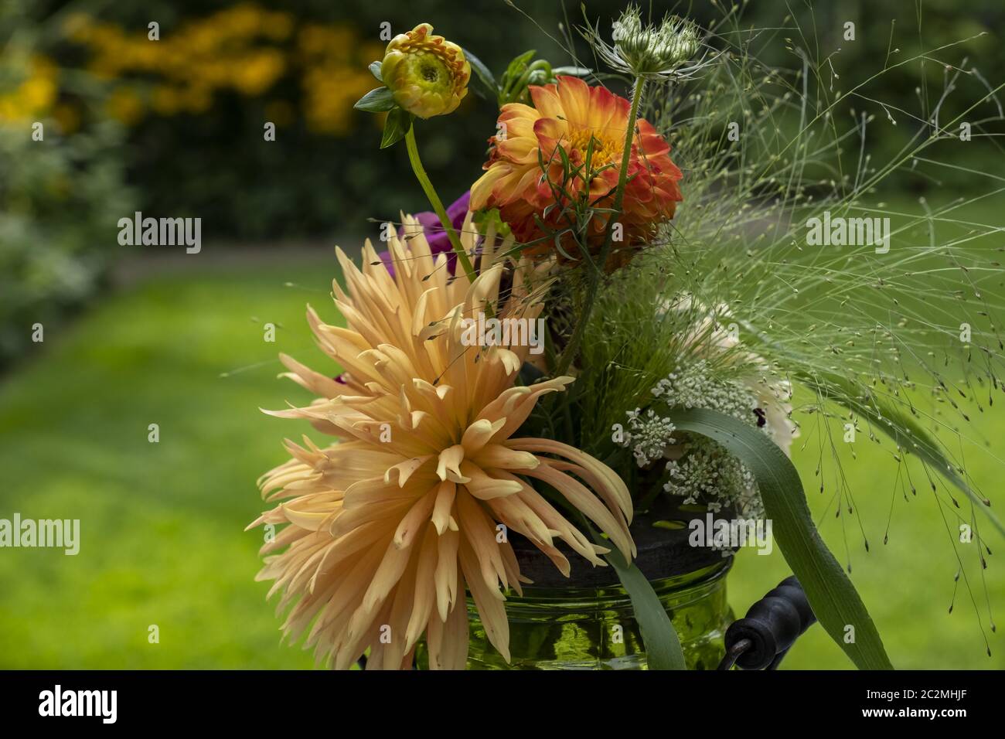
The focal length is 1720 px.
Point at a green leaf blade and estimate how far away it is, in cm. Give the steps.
Pixel: (795, 533)
Edge pixels: (713, 410), (881, 668)
Size in pixels = √((881 − 713)² + (668 − 410)²) = 308 px
Actual size ≈ 10.0 cm
Distance from the camera = focal length × actual size ÷ size in pixels = 1720 × 10.0 ÷ 308 = 55.8 cm
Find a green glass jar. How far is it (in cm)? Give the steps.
Pixel: (607, 608)
Edge pixels: (420, 656), (727, 569)
Size in pixels = √((727 − 420)² + (656 − 569)²) = 319 px
Actual size ≈ 11.0 cm
Distance from the camera = focal length × actual size ÷ size in pixels = 1720 × 11.0 ÷ 319 = 59.3 cm
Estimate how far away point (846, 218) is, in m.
0.61
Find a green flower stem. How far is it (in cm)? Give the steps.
Pixel: (607, 238)
Edge pixels: (565, 373), (643, 77)
Size in pixels = √((643 − 565)² + (373 − 77)²) = 306 px
Actual size ≈ 10.0 cm
Distance from the camera = focal length × actual size ÷ size in pixels = 1720 × 10.0 ÷ 306 = 56.2 cm
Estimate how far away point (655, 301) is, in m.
0.60
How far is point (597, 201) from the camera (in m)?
0.55
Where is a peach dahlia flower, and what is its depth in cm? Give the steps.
Pixel: (422, 468)
Edge pixels: (398, 665), (466, 223)
Size in pixels = √((466 − 398)² + (665 − 223)²) = 447 px
Actual size ≈ 14.9 cm
Distance from the camera = focal length × actual size ÷ size in pixels = 1720 × 14.9 ÷ 447 = 57.3 cm
